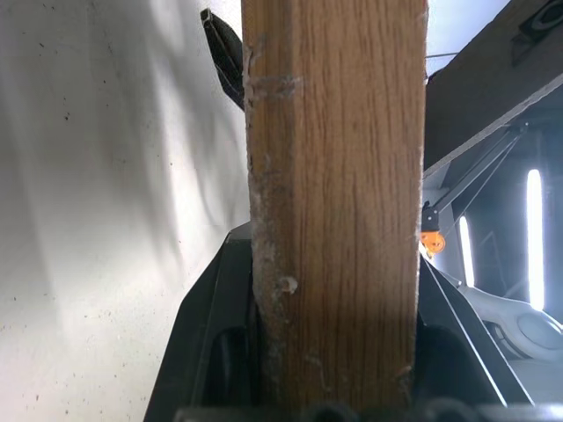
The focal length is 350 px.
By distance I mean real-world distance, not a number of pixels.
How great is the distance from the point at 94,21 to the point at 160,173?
0.072 metres

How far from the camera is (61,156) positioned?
4.68 inches

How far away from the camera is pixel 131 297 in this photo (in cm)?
15.4

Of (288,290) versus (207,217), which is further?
(207,217)

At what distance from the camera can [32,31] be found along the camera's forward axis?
10.9cm

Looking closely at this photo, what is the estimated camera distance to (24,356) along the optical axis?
10.4 cm

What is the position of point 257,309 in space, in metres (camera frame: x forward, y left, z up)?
(0.062, 0.004, -0.017)

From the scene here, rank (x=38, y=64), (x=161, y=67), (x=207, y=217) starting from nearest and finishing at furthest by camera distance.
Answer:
(x=38, y=64), (x=161, y=67), (x=207, y=217)

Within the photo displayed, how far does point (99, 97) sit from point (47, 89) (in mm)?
25

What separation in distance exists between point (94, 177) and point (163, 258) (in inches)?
2.37

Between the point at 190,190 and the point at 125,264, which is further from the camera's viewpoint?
the point at 190,190

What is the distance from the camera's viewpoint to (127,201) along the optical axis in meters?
0.153

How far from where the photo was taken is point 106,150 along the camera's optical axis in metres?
0.140

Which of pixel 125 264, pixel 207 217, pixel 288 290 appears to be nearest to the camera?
pixel 288 290

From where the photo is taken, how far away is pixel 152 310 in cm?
16.8

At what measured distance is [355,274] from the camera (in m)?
0.057

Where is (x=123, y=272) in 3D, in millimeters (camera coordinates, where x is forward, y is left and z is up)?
(149, 68, -26)

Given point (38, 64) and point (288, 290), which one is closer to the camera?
point (288, 290)

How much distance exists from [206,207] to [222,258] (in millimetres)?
166

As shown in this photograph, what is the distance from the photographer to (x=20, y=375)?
0.103 metres

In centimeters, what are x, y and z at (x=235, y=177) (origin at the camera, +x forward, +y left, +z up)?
(29.0, 3.8, 2.9)

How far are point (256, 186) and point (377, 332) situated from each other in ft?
0.105

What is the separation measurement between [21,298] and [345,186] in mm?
106
